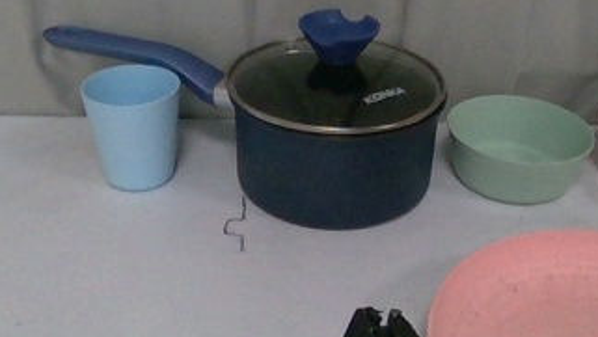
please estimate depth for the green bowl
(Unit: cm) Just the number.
57.2

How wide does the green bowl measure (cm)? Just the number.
11.2

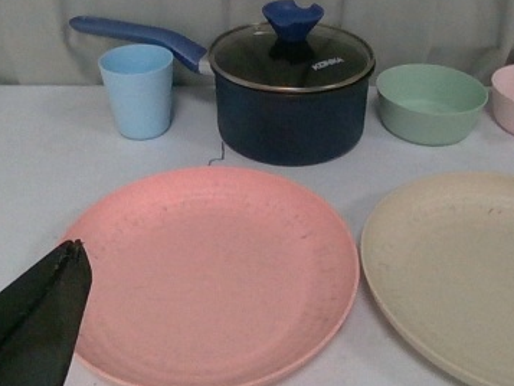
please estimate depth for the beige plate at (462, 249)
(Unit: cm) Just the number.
46.2

